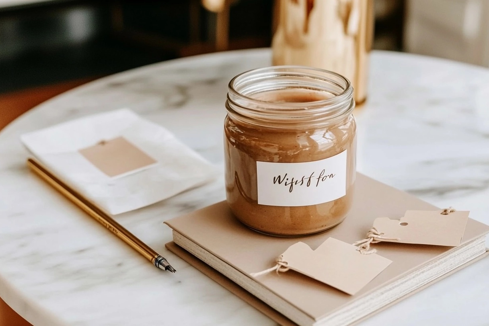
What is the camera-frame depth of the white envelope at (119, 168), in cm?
86.9
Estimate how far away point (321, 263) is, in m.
0.695
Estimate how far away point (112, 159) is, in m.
0.879
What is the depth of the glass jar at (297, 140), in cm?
72.1
